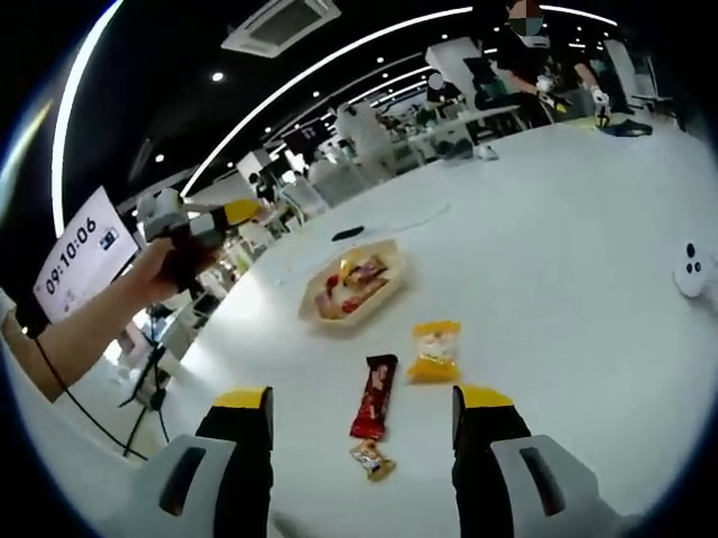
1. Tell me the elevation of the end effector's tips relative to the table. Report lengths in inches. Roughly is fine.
approx. 4 inches
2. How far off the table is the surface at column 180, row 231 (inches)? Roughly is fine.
approx. 10 inches
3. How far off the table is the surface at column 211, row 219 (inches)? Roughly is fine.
approx. 9 inches
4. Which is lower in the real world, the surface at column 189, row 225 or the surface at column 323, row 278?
the surface at column 323, row 278
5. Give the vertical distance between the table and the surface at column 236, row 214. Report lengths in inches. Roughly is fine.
approx. 9 inches
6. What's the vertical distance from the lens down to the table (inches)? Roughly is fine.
approx. 8 inches
